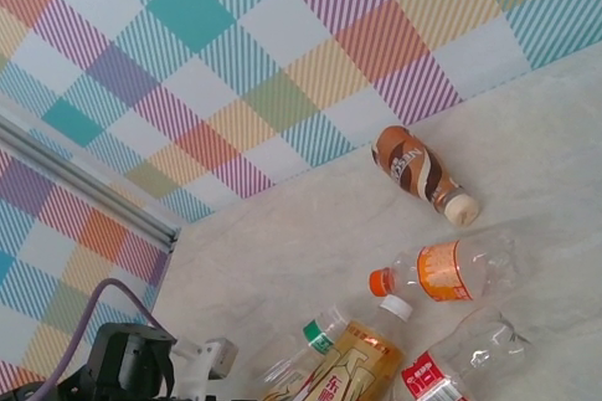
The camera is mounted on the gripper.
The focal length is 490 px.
[request] Which direction, left or right in the image, do you nudge the green-capped bottle at (313, 339) to move it nearer the red-labelled bottle at (437, 385)?
(A) left
(B) right
[reply] B
[request] If the brown bottle at (418, 174) and the green-capped bottle at (313, 339) exchange spots in this image, where does the green-capped bottle at (313, 339) sit relative to the brown bottle at (418, 174), right or left?
(A) left
(B) right
[reply] B
[request] Suppose the brown bottle at (418, 174) gets nudged to the left in the picture; would it end up more centred?
(A) no
(B) yes
[reply] B
